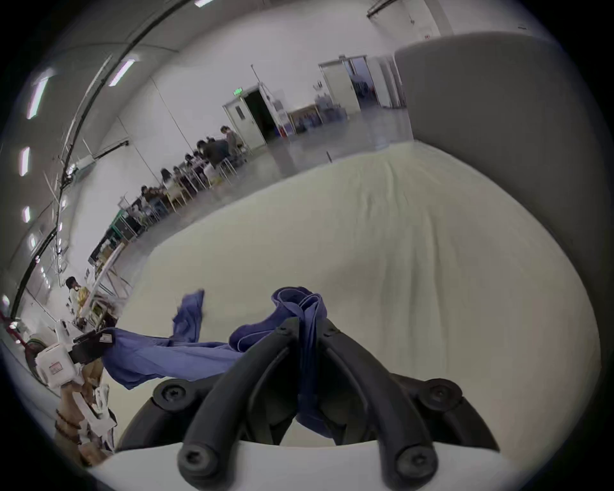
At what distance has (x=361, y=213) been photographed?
503mm

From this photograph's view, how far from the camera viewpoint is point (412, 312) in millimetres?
271

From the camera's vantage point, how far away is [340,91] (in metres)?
4.741

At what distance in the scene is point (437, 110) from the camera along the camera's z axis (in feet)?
1.543

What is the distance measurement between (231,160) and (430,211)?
5.124 m

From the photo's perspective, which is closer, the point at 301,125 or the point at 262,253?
the point at 262,253

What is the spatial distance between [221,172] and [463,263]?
16.426 feet

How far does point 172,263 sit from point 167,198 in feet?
16.948

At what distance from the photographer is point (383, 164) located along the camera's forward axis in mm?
665

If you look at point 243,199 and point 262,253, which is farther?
point 243,199

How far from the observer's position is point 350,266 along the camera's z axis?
0.394 meters

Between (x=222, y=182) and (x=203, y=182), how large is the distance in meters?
0.856

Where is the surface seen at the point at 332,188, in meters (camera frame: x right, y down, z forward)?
(0.097, -0.217, 0.664)

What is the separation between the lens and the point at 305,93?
187.35 inches

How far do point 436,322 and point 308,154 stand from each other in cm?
325.3

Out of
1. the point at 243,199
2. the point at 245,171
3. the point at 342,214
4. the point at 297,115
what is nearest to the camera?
the point at 342,214

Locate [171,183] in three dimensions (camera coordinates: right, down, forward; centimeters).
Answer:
(-367.8, -169.1, 389.5)

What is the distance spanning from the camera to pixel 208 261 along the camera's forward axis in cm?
64.0

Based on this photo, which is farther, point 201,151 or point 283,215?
point 201,151

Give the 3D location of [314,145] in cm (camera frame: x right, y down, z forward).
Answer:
(15.2, -206.1, 337.9)

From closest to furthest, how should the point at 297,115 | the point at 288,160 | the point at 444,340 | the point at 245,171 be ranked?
the point at 444,340 → the point at 288,160 → the point at 245,171 → the point at 297,115

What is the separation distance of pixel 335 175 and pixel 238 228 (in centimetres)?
47.2

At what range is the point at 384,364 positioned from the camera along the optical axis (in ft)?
0.758
